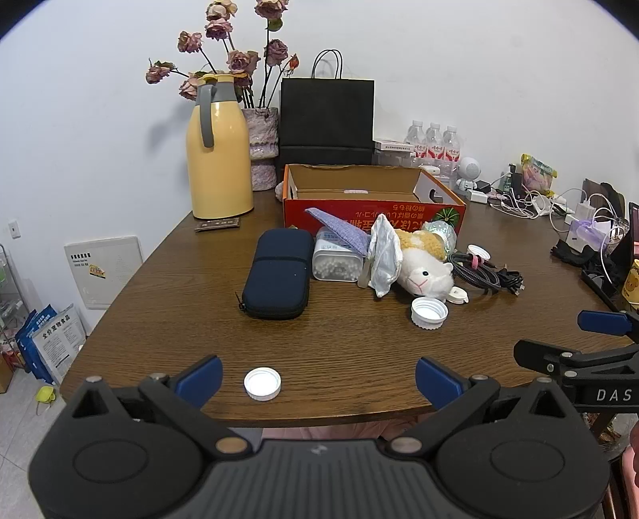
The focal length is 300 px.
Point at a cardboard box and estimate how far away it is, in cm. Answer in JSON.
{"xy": [387, 186], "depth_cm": 67.3}
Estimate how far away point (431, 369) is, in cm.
12.0
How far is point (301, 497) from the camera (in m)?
0.044
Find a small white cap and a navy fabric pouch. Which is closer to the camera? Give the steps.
Small white cap: pixel (262, 383), depth ≈ 22.8 cm
Navy fabric pouch: pixel (276, 289), depth ≈ 31.4 cm
Comparison: 22.8 < 31.4
Closer to the camera: small white cap
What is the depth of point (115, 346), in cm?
26.0
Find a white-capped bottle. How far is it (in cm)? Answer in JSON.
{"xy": [433, 137], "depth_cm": 80.8}
